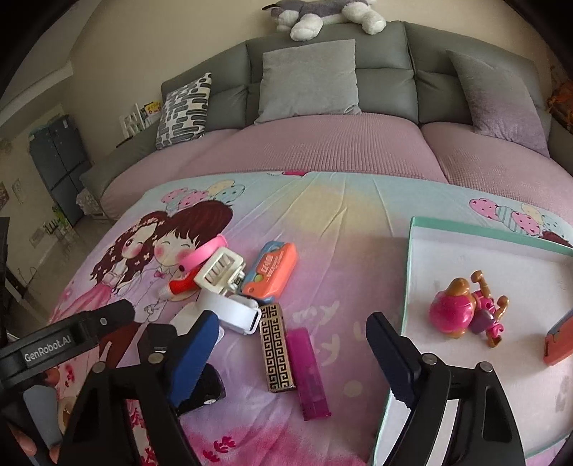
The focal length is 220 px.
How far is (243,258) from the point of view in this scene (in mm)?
255

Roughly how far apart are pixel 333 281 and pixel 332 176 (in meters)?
0.21

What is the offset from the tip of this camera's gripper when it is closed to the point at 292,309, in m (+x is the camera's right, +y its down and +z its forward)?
(0.000, 0.016, 0.073)

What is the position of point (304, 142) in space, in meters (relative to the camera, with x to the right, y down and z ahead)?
(0.034, -0.276, 0.498)

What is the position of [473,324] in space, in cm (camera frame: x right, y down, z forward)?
(15.2, 5.9, 12.8)

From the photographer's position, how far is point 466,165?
34.0 centimetres

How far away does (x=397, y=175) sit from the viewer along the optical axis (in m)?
0.35

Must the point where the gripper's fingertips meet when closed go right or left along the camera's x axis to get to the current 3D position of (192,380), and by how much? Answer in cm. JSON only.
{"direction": "left", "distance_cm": 4.2}

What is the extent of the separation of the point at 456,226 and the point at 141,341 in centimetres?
34.1

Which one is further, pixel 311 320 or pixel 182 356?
pixel 311 320

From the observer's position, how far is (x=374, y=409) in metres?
0.12

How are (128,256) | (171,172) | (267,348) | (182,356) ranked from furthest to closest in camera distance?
(171,172) → (128,256) → (267,348) → (182,356)

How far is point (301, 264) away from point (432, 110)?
2.813 feet

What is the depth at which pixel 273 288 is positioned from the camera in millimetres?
204

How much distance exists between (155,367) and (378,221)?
0.849ft

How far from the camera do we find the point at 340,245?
24.0cm

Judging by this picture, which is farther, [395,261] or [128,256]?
[128,256]

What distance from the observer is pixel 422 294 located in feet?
0.57

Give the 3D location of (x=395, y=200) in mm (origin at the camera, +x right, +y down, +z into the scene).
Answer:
(145, -73, 273)

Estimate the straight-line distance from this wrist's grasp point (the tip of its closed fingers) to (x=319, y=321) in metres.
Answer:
0.07

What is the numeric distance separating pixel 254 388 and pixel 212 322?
0.09 meters

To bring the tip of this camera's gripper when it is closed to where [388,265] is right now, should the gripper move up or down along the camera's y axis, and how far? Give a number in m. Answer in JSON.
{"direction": "up", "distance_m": 0.024}

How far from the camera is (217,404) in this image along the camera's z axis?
148 millimetres

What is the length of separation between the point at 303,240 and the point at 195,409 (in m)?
0.21

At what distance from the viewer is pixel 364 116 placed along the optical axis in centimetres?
61.6

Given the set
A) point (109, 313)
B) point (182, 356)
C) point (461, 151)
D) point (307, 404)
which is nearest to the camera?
point (182, 356)

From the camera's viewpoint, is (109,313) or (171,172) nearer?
(109,313)
